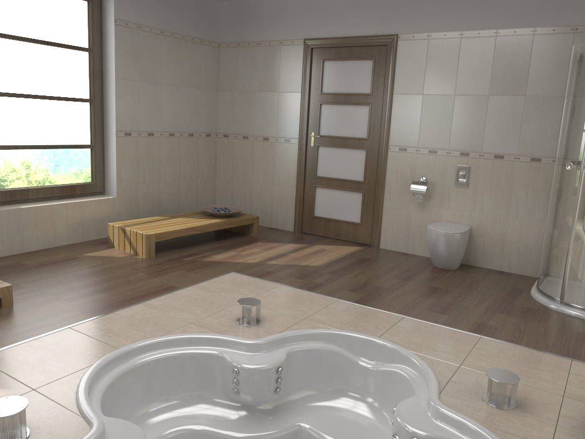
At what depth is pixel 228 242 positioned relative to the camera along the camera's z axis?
5.20 meters

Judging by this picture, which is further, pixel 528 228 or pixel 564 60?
pixel 528 228

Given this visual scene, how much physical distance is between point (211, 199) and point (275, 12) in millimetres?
2338

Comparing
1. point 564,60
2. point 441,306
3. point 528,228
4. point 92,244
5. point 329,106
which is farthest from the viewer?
point 329,106

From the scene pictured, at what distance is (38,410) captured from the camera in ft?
6.99

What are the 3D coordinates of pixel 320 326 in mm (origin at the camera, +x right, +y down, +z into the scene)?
(177, 670, 3169)

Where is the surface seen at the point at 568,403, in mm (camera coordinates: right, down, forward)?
(1314, 875, 2415)

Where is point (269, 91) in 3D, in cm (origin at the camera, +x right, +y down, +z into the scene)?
(-27, -146, 580)

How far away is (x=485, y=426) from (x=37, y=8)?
467cm

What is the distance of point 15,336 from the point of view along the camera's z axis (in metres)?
2.80

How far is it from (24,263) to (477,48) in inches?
169

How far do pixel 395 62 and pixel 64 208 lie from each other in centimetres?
345

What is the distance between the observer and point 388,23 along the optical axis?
4.95 meters

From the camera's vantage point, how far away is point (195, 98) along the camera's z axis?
5.92 meters

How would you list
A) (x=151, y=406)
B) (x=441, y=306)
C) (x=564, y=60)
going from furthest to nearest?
(x=564, y=60), (x=441, y=306), (x=151, y=406)

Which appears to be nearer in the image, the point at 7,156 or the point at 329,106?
the point at 7,156

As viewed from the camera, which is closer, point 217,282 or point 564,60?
point 217,282

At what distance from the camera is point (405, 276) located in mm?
4344

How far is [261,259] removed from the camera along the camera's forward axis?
4622 mm

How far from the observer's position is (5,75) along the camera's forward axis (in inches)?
168

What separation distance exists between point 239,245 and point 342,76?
2066mm

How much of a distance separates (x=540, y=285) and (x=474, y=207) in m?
1.03

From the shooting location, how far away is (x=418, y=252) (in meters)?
5.08
